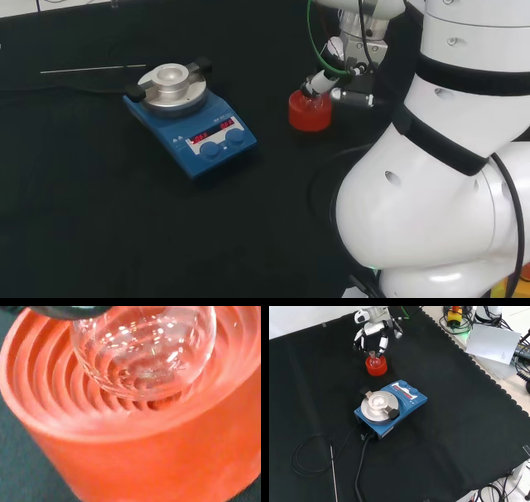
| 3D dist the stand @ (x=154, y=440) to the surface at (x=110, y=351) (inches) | 1.5 |
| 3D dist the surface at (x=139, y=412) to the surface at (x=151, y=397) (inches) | 0.3 |
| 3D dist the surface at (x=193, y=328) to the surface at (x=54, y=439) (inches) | 2.2 |
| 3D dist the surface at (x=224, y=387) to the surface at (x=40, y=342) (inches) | 2.9 |
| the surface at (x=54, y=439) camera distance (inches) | 5.2 |
